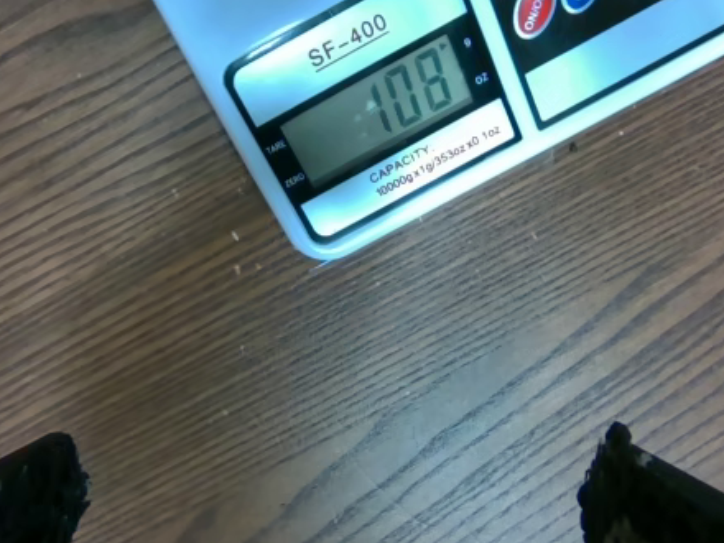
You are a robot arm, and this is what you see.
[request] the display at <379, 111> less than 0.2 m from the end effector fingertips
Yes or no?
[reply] Yes
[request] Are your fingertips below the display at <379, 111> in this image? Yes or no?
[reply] Yes
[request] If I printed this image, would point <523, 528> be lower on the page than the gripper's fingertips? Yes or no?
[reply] Yes
